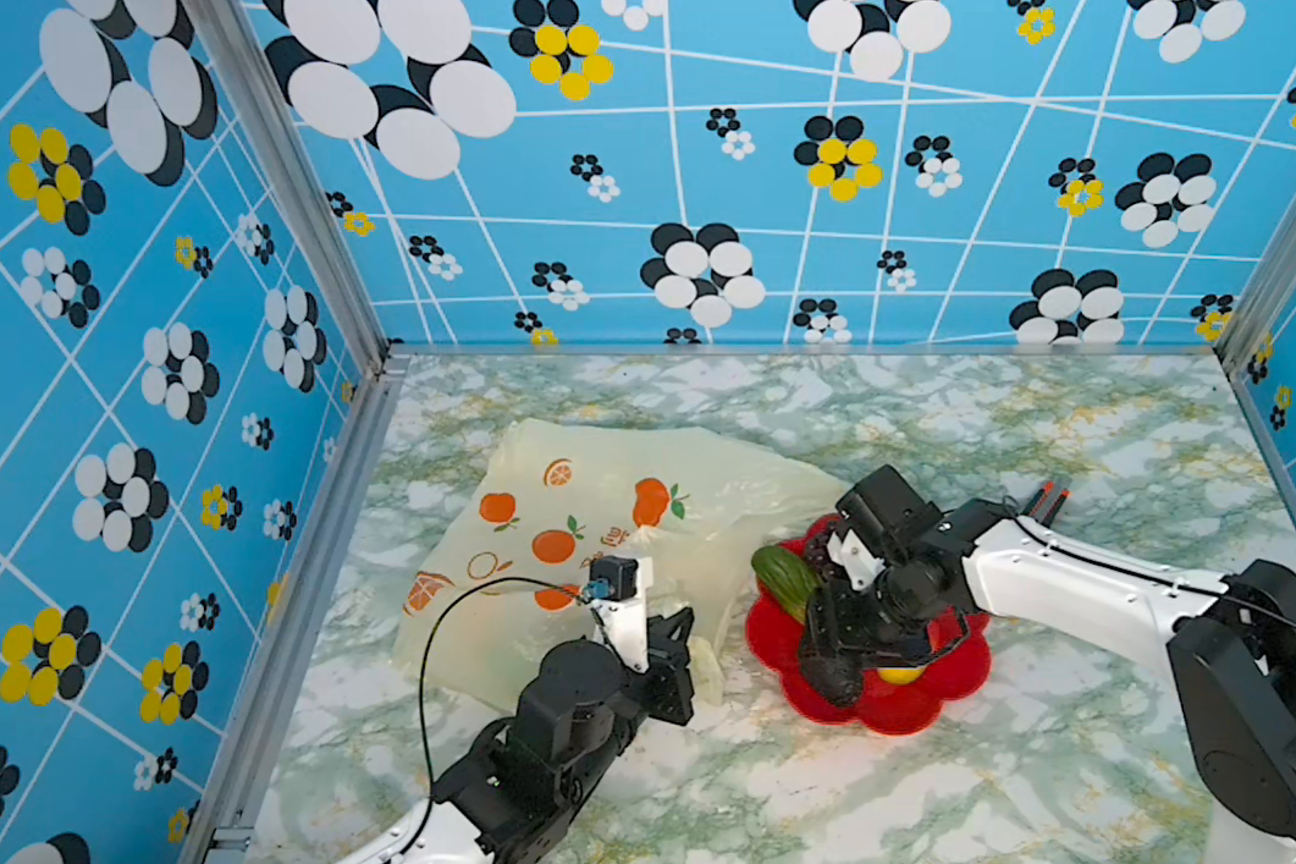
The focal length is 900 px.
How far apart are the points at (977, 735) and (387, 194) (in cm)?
90.7
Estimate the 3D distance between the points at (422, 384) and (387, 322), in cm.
11.9
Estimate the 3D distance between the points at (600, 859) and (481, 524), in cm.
36.6
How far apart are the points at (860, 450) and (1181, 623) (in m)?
0.626
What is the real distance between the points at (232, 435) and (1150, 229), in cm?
109.7
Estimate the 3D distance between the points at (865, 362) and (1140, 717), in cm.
55.1
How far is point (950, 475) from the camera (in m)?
1.096
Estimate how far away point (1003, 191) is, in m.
1.087
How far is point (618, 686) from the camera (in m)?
0.626
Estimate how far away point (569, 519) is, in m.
0.991
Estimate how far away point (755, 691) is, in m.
0.927
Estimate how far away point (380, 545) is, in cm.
104.4
